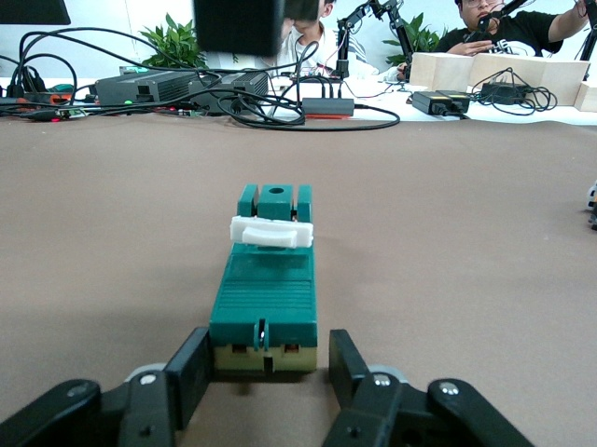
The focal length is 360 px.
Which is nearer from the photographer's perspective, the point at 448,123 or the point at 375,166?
the point at 375,166

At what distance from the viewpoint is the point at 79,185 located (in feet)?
1.12

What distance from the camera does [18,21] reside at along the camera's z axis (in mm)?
670

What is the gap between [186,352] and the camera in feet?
0.40

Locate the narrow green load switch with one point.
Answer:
[266,290]

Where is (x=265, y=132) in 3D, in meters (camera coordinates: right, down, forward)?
(-0.052, -0.138, 0.527)

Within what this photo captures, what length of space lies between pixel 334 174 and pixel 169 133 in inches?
11.21

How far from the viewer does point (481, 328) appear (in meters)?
0.18

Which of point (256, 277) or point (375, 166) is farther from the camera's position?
point (375, 166)

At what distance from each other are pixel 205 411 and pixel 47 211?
24.4 cm

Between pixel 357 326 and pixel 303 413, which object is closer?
pixel 303 413

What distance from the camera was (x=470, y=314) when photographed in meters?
0.18

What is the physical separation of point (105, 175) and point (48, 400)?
1.063ft

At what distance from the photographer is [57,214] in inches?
11.33

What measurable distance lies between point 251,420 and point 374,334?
2.73 inches

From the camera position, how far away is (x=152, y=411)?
84 mm

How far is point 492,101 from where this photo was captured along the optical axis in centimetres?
80.5

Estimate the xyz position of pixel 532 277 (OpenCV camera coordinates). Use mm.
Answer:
(138, 30, 214)
